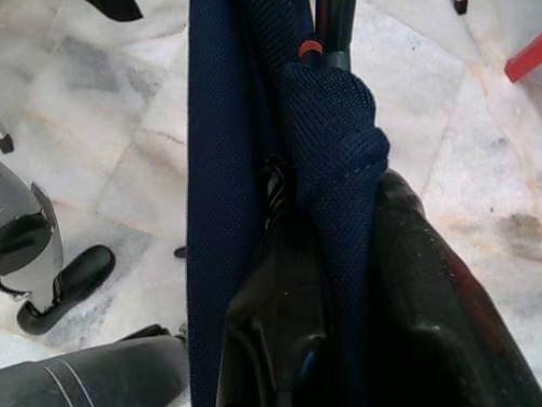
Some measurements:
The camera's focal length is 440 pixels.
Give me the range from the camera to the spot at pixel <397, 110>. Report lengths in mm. ~897 millimeters
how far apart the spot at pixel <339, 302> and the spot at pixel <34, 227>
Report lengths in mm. ~454 millimeters
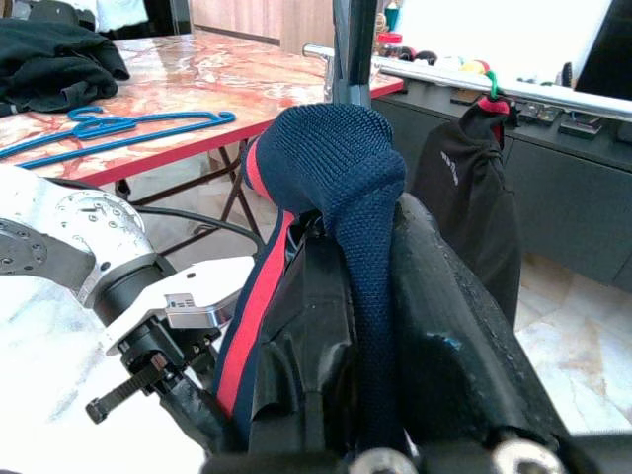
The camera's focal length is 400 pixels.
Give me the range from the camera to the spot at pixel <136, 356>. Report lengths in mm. ~226 millimeters
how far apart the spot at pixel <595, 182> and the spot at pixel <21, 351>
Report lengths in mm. ~1550 millimeters
